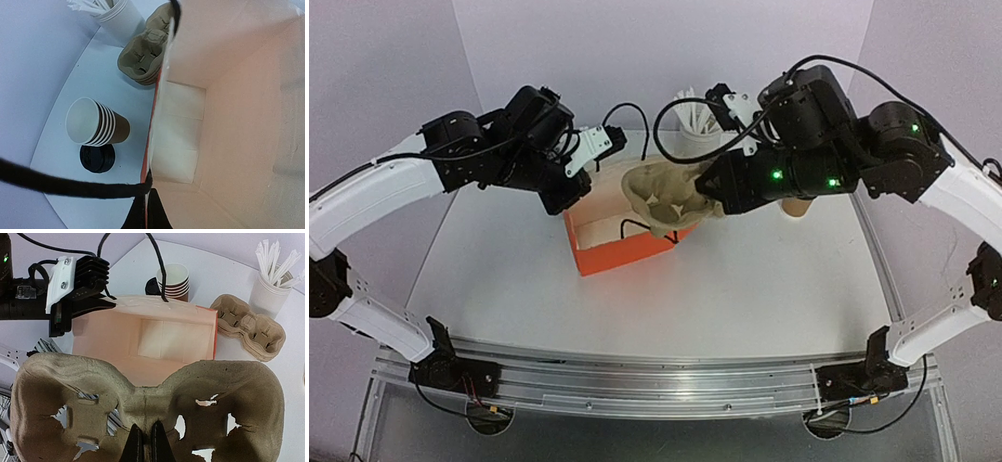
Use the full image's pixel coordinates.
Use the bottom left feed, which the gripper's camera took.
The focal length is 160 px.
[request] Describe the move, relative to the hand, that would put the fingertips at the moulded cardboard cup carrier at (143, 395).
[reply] left: 3 mm, up: 23 mm and forward: 9 mm
